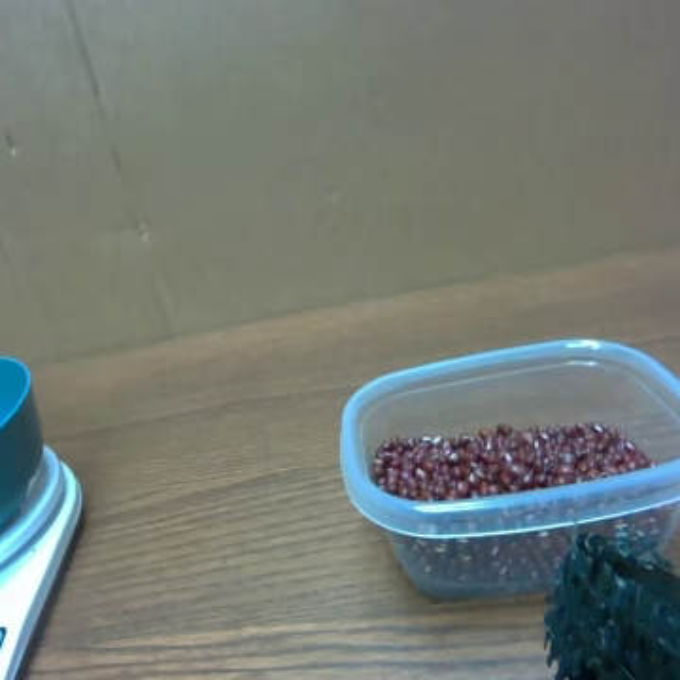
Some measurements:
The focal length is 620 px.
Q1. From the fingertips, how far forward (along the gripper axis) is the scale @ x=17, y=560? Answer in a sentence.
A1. The along-axis distance from the fingertips to the scale @ x=17, y=560 works out to 7.7 inches.

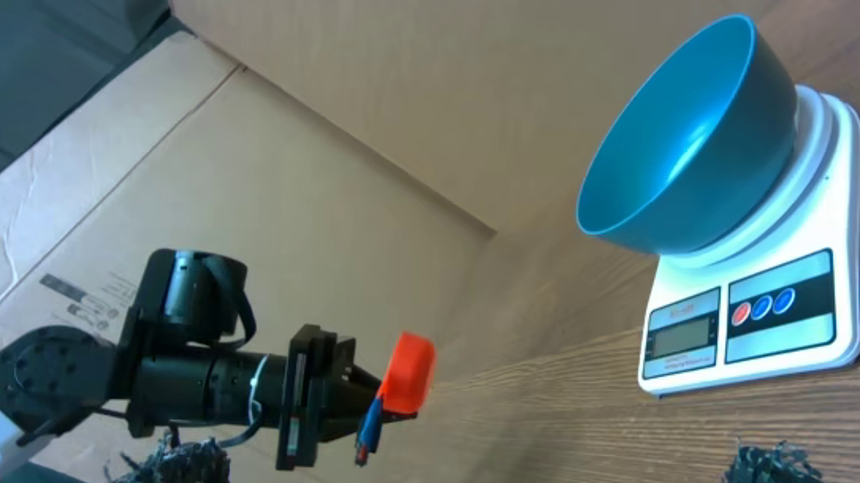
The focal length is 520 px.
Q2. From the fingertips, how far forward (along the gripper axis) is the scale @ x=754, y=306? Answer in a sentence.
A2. The along-axis distance from the fingertips to the scale @ x=754, y=306 works out to 7.8 inches.

